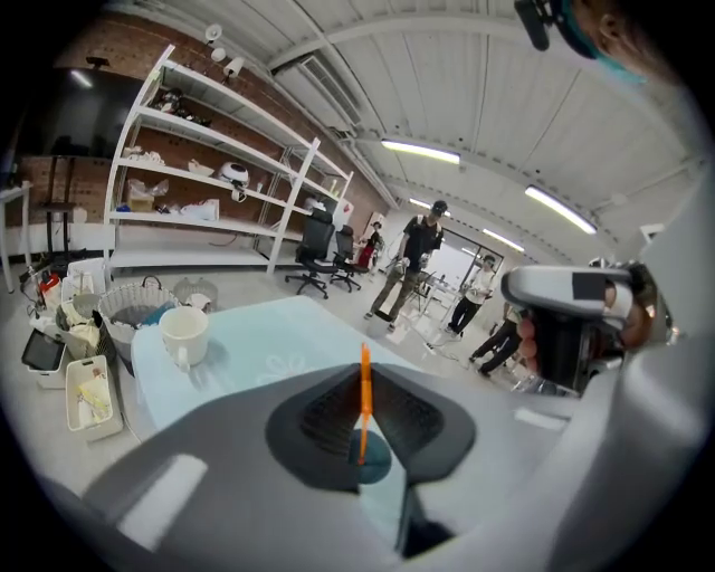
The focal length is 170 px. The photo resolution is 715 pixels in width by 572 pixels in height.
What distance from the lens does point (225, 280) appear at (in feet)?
5.286

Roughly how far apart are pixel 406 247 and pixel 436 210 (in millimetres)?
581

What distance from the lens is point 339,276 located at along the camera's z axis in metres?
3.226

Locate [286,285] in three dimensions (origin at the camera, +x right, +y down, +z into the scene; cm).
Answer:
(-101.0, 0.4, 219.9)

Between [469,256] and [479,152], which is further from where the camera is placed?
[469,256]

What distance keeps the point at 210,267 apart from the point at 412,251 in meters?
2.551

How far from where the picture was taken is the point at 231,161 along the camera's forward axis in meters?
1.516

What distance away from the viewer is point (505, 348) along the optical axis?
1962mm

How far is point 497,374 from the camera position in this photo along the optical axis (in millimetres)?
2205

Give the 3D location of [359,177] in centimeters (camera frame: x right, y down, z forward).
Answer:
(-2.8, -273.9, 383.2)

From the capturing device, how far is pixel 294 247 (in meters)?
3.035

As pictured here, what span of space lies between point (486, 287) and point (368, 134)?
11.489 ft

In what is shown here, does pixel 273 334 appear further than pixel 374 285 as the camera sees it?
No

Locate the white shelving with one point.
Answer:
(222,189)

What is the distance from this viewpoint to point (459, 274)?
5.038m

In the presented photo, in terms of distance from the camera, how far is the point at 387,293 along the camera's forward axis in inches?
89.42

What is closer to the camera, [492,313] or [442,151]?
[442,151]

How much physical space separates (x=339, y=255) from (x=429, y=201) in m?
3.520
